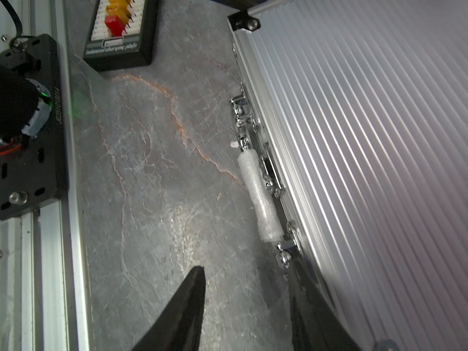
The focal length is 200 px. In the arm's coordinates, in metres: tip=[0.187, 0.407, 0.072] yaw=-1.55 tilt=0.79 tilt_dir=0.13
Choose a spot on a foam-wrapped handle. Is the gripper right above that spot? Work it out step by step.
Foam-wrapped handle: pixel (269, 227)
Going straight down, the gripper lands at: (252, 267)
Gap right in the picture: about 0.014 m
Gap up in the picture: about 0.026 m
Picture right, in the arm's axes = (cos(yaw), sin(yaw)) = (cos(-1.55), sin(-1.55)) = (0.021, -1.000)
Picture up, in the arm's axes = (-sin(yaw), cos(yaw)) = (1.000, 0.021)
Move = gap right * picture right + gap up * picture up = 0.014 * (0.021, -1.000) + 0.026 * (1.000, 0.021) = (0.026, -0.013) m
Target = tip + move = (0.187, 0.407) + (0.026, -0.013) = (0.213, 0.394) m
Length of the move = sqrt(0.026^2 + (-0.013)^2) = 0.029 m
Lined up (within 0.02 m)? 0.029 >= 0.02, so no
